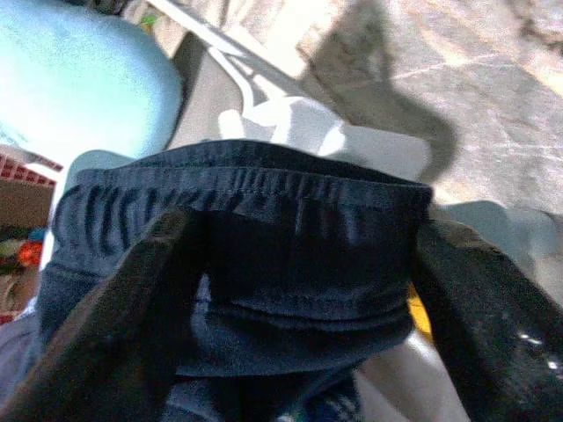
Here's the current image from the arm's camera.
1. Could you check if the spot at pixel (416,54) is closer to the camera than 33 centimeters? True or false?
False.
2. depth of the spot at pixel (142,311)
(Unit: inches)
2.4 inches.
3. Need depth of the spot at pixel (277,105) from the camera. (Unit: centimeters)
15.9 centimeters.
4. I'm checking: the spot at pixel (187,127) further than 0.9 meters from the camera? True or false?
False.
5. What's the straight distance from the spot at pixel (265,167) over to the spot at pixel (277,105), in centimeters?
6.2 centimeters.
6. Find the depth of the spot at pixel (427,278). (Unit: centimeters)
8.2 centimeters.
